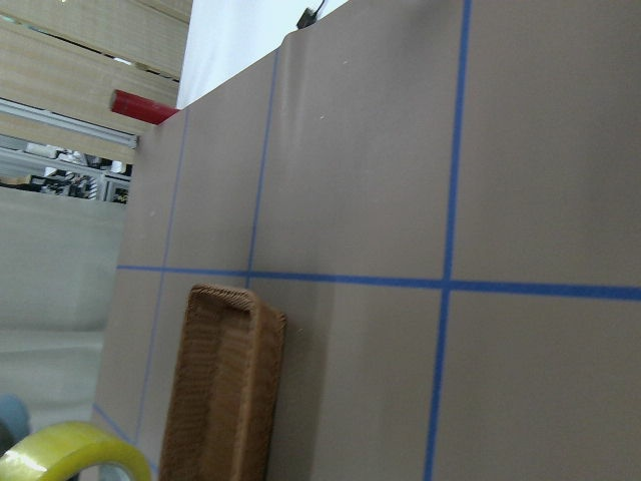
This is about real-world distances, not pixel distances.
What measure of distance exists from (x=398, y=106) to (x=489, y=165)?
0.159 m

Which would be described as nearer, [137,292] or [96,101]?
[137,292]

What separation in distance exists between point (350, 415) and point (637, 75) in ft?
1.443

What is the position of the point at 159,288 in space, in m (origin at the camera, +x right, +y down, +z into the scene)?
(-0.382, 0.117, 1.097)

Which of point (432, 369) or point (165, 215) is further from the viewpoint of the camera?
point (165, 215)

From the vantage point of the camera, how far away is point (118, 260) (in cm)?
138.8

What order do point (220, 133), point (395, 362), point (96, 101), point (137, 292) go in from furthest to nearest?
point (96, 101)
point (137, 292)
point (220, 133)
point (395, 362)

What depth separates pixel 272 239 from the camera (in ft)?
2.423

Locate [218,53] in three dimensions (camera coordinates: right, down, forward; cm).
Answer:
(-26.4, -48.0, 119.6)

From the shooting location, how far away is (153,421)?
99.3 cm

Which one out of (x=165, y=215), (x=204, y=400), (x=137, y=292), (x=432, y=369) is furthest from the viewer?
(x=137, y=292)

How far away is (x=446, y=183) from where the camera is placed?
0.489 metres

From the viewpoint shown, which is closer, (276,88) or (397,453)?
(397,453)

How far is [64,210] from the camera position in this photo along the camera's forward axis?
6.078 feet

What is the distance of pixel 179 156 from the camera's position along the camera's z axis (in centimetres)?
112.7

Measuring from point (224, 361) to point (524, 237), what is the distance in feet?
1.789

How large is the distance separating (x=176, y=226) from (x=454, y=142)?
755 millimetres

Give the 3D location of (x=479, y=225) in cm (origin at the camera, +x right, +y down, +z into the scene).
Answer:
(15.4, -1.3, 45.0)

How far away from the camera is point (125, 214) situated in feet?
4.620

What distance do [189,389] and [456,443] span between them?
1.626ft

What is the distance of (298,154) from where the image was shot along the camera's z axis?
2.353ft

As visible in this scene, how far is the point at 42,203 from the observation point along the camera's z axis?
180.9 cm

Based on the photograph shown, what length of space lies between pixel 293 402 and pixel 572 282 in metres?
0.399
